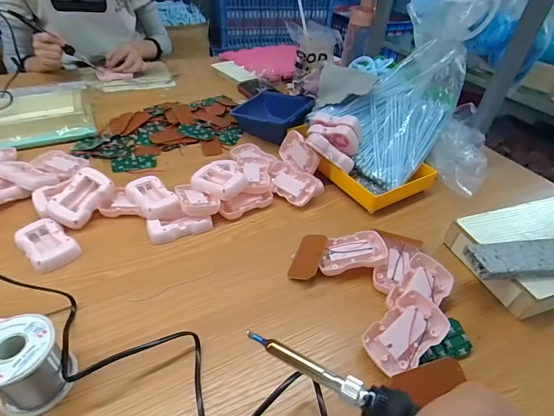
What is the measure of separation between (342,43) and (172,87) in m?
0.454

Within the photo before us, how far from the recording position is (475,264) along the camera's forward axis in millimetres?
390

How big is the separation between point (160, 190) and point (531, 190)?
0.670 meters

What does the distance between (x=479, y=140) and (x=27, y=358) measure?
70.7 centimetres

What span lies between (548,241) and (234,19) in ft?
7.171

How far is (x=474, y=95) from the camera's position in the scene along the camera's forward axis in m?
0.614

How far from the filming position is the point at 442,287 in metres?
0.399

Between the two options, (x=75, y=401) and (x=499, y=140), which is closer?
(x=75, y=401)

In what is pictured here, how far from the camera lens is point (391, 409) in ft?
0.493

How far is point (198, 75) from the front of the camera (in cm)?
95.0

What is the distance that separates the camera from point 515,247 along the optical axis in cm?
40.3

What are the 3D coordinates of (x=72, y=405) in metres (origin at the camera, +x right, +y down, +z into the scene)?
(-0.184, 0.178, 0.303)

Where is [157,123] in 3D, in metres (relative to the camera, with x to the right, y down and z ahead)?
(-0.246, -0.172, 0.688)

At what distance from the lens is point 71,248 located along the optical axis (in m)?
0.429

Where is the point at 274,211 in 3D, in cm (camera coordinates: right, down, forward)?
(-0.4, 0.5, 52.0)

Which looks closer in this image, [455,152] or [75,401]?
[75,401]

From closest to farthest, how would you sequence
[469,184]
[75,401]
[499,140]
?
[75,401] → [469,184] → [499,140]

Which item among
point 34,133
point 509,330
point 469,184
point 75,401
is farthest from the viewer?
point 34,133

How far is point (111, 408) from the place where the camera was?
30.2 centimetres

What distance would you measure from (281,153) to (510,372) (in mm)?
450

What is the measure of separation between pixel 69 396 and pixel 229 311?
0.165 meters

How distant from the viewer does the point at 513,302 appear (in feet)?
1.302

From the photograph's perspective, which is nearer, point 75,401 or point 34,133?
point 75,401
